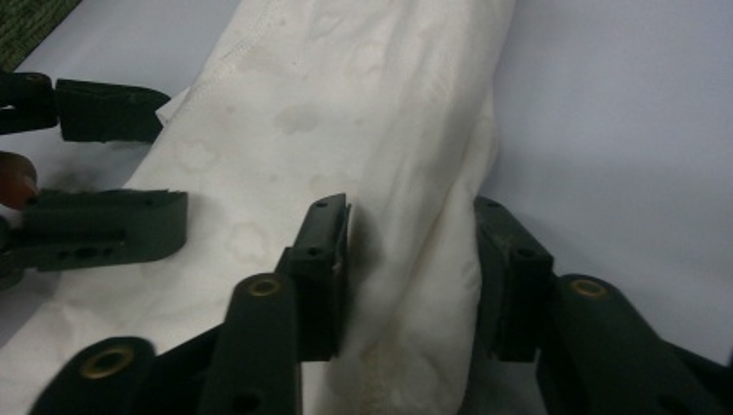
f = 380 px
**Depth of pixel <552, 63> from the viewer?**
Depth: 5.2 in.

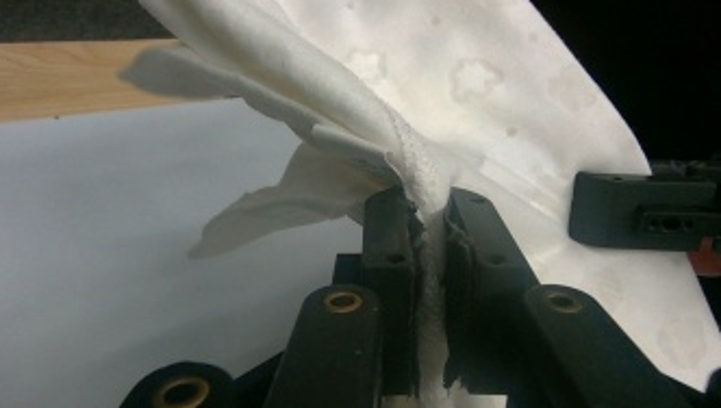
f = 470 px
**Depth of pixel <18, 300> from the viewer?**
Depth: 9.4 in.

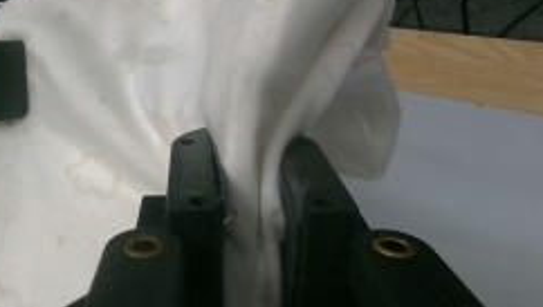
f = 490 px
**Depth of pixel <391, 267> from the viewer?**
Depth: 2.8 in.

